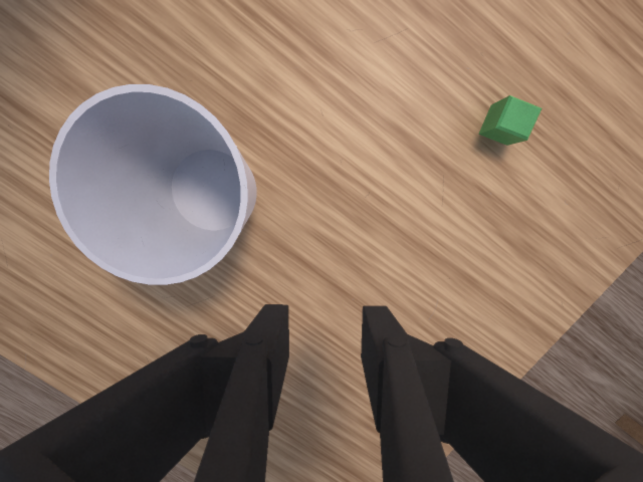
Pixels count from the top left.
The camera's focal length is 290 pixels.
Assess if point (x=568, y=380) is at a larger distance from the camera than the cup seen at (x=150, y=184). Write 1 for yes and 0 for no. 1
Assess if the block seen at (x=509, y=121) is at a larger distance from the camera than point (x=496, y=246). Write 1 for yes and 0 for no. 0
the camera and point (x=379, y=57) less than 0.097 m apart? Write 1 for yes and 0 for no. 0
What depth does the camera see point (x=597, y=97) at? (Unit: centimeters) 19.0 cm, roughly.
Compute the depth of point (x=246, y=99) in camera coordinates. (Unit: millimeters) 190 mm, roughly.
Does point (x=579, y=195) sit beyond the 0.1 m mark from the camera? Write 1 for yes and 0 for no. 1
